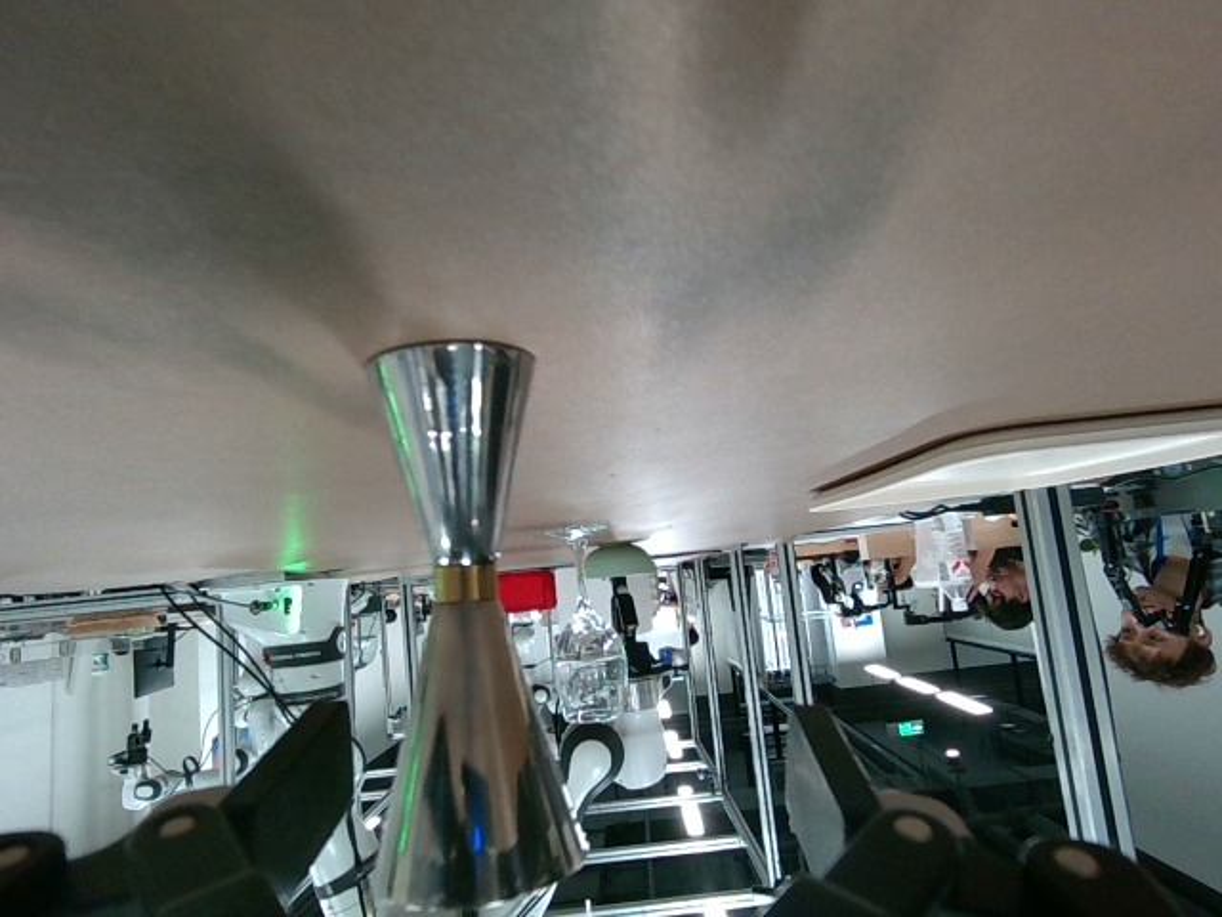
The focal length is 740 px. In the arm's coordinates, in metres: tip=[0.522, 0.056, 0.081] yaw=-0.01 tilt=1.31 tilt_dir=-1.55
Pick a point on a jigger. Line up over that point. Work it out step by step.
Jigger: at (468, 726)
Spot straight below the gripper: (570, 746)
Error right in the image ≈ -0.019 m
Error up in the image ≈ 0.012 m
Image right, in the arm's axes = (cos(yaw), sin(yaw)) = (cos(-0.01), sin(-0.01)) = (1.000, -0.010)
Image up, in the arm's axes = (-sin(yaw), cos(yaw)) = (0.010, 1.000)
Move = error right * image right + error up * image up = -0.019 * (1.000, -0.010) + 0.012 * (0.010, 1.000) = (-0.019, 0.012) m
New position = tip + move = (0.522, 0.056) + (-0.019, 0.012) = (0.503, 0.068) m
Distance to move = sqrt((-0.019)^2 + 0.012^2) = 0.022 m
Already lined up (within 0.02 m)? 0.022 >= 0.02, so no
